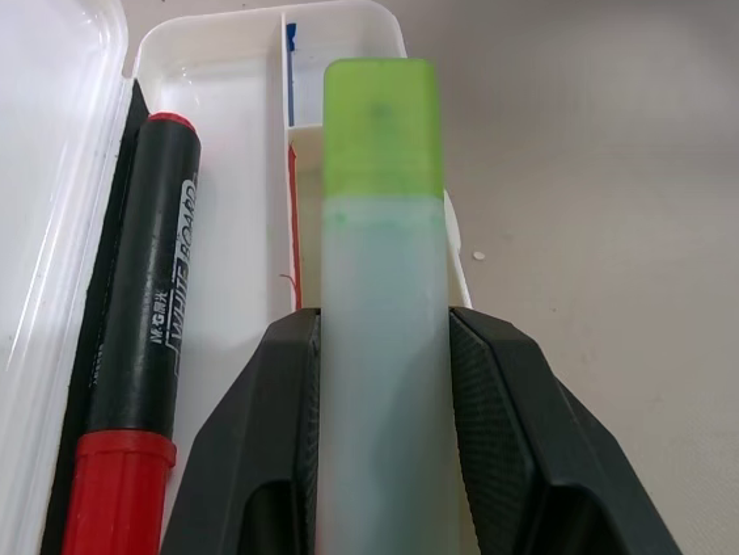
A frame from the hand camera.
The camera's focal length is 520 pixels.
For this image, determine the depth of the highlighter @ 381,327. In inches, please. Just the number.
3.5
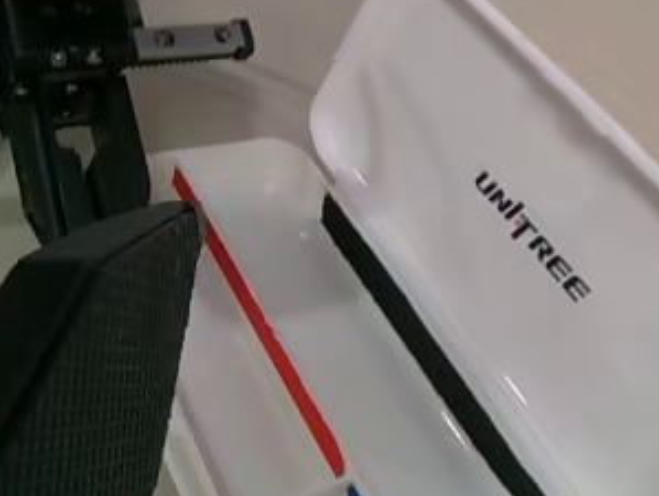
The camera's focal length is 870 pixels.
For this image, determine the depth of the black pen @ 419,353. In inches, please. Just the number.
11.5
